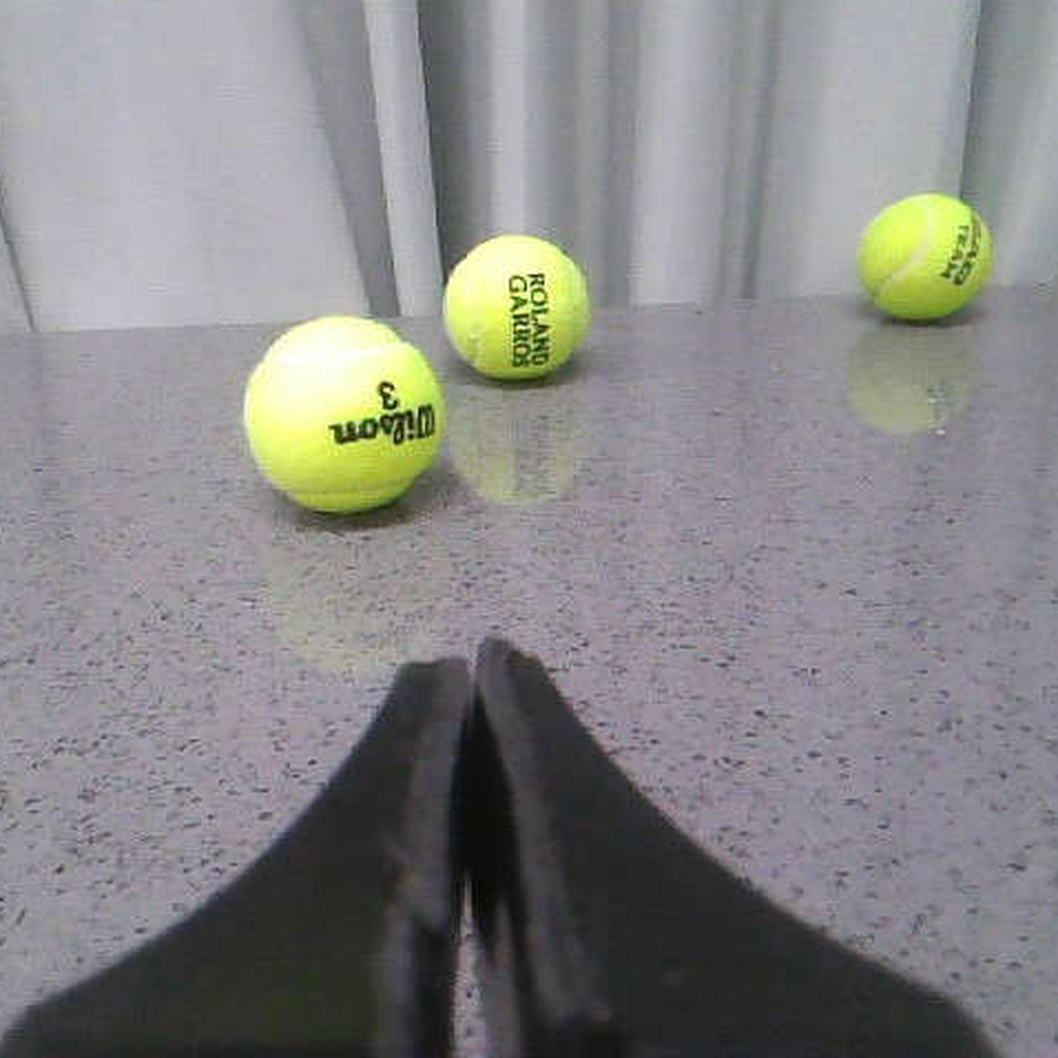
How much is the width of the object seen at (346, 415)? A rough figure will do.
Answer: Around 7 centimetres
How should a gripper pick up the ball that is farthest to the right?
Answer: Close the jaws gently around its middle on opposite sides, so it doesn't roll away.
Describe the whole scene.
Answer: Three yellow-green balls with dark printing rest on a shiny, speckled grey surface. Pale grey folded fabric hangs behind them, and two dark gripper jaws reach in from the bottom of the view.
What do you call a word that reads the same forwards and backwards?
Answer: A palindrome
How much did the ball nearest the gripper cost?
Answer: The photo can't tell me that.
